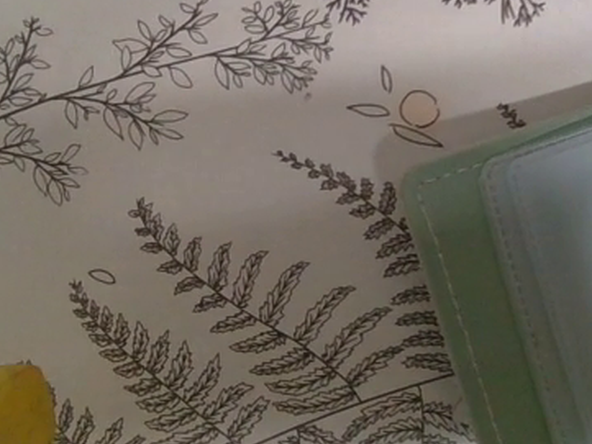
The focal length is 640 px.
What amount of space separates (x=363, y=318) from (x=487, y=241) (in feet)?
0.09

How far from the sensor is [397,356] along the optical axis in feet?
0.41

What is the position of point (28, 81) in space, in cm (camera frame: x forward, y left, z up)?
(12.4, 5.1, 2.7)

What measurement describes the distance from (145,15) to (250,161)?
0.03m

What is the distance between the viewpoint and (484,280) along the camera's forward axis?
115mm

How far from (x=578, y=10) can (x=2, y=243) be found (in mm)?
119

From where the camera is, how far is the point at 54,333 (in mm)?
128

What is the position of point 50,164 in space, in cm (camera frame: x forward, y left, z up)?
(12.5, 4.6, 1.1)

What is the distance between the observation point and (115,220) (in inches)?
4.93

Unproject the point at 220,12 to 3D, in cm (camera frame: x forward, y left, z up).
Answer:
(12.0, 1.4, 4.0)

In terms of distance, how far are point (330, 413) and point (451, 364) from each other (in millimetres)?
25

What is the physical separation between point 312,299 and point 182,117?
4.2cm

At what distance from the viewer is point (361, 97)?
11.9 cm

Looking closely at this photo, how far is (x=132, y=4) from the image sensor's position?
0.12m

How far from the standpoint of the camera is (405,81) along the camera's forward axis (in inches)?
4.67

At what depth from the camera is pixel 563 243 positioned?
0.11 metres

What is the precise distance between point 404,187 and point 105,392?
0.07 meters

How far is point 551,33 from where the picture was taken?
115 mm
